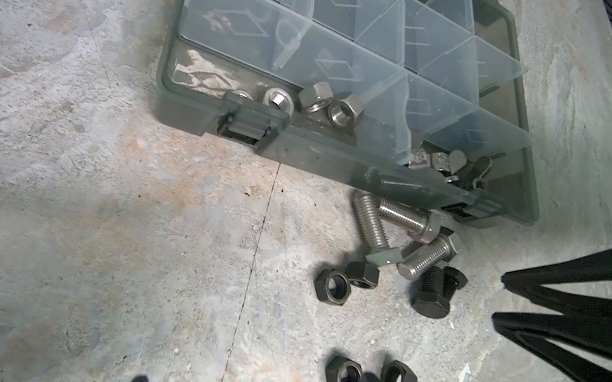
Estimate how far the point at x=113, y=5 lies from the point at x=347, y=182 in the physical scene. Give it in cm.
Answer:
19.1
Could you estimate how far the point at x=435, y=253 is from the camera (cm)?
Answer:
27.5
Which one is farther, camera-wise: the point at x=575, y=193 or the point at x=431, y=375?
Answer:
point at x=575, y=193
If I'm looking through this camera, how far away is the point at x=347, y=246 (cm)?
Answer:
25.3
Need the closer of the point at x=113, y=5 and the point at x=13, y=332 to the camera.
Answer:
point at x=13, y=332
How far does the point at x=347, y=182 lie from the point of view of this shot (cm)?
Answer:
25.4
